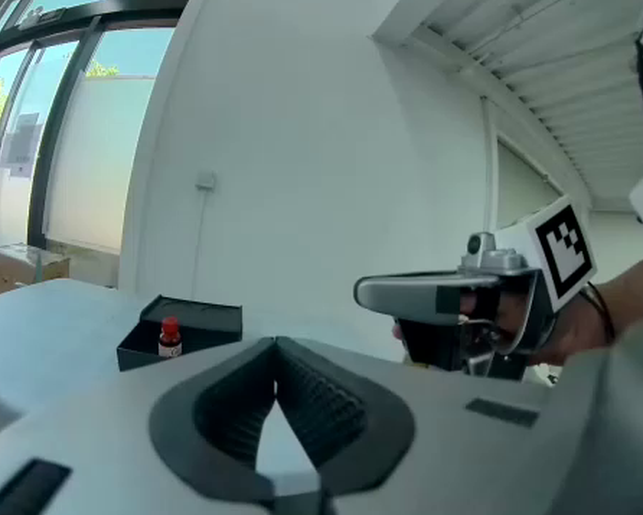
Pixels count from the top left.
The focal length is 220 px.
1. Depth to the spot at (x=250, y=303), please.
102.1 cm
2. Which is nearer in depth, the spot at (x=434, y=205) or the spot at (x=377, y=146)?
The spot at (x=377, y=146)
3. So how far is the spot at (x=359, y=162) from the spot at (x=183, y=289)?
110.6 cm
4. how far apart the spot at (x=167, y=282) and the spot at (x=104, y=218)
76.4 cm
